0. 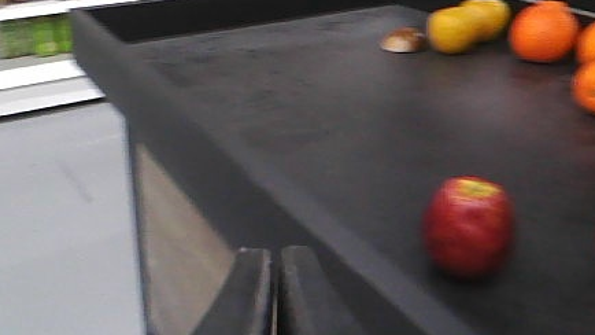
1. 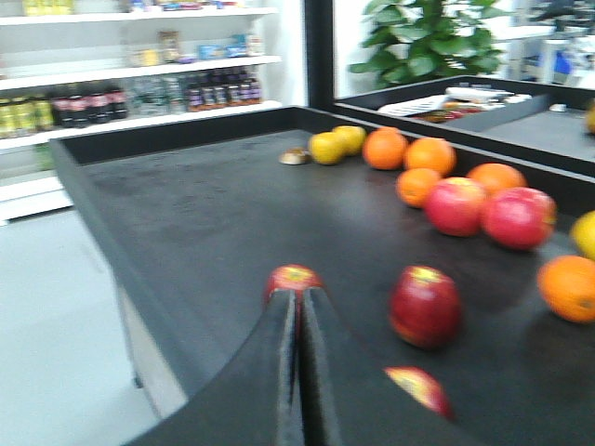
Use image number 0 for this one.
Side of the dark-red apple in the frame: right.
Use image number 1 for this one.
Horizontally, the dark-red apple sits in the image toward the right.
